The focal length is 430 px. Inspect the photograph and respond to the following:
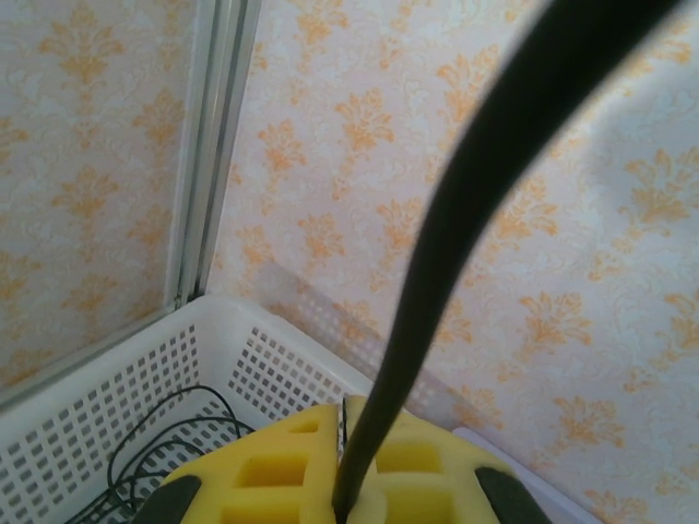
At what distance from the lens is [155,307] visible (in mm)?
546

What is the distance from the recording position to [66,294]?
41.7cm

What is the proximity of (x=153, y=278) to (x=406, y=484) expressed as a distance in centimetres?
51.3

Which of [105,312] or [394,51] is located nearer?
[394,51]

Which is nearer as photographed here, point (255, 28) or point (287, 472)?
point (287, 472)

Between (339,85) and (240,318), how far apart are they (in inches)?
8.80

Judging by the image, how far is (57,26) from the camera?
0.923 feet

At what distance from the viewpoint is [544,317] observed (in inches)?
13.35

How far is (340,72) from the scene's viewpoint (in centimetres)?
35.4

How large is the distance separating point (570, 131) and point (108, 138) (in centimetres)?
35.7

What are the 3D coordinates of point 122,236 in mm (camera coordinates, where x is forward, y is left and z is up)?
(434, 225, 27)

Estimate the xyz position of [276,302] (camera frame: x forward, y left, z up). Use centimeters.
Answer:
(50.0, 7.8, -4.6)

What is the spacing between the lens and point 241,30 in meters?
0.37

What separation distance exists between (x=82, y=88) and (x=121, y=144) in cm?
6.1

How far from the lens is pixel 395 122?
1.132ft

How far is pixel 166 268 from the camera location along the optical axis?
52.2 centimetres

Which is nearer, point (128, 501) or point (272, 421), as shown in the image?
point (128, 501)
